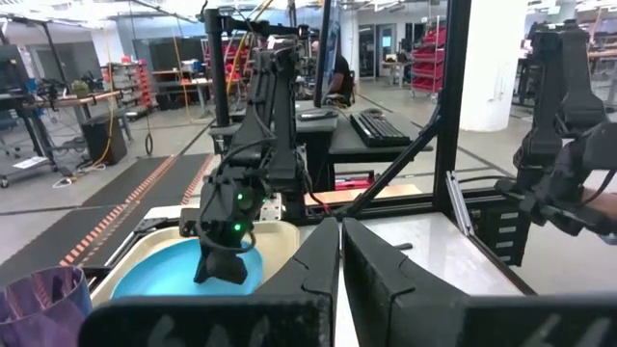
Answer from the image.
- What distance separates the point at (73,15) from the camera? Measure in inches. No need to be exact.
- 168 in.
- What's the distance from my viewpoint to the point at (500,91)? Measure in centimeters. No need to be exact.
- Roughly 382 cm.
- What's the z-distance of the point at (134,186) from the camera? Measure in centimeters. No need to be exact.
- The point at (134,186) sits about 318 cm away.
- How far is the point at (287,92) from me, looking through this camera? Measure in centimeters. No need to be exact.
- That's 63 cm.
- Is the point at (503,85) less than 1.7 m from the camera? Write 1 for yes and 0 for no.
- 0
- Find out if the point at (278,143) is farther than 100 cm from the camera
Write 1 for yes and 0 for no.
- 0
